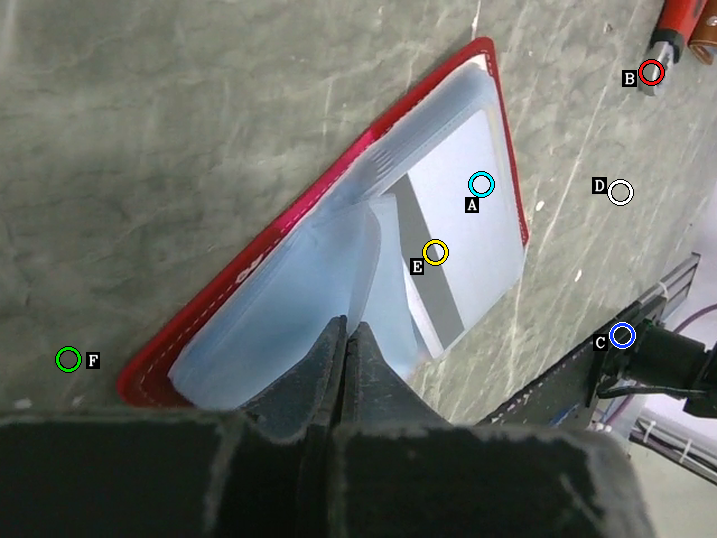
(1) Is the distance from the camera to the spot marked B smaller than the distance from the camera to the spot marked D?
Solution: yes
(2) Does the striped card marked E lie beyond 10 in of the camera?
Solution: no
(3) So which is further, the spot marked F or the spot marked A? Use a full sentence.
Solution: Between the spot marked F and the spot marked A, the more distant from the lens is the spot marked A.
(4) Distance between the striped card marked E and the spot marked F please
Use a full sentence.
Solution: The striped card marked E and the spot marked F are 4.4 in apart.
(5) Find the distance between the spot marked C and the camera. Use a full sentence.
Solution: The distance from the camera to the spot marked C is 18.0 in.
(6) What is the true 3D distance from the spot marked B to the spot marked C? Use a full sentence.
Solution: The estimated distance from the spot marked C to the spot marked B is 10.3 in.
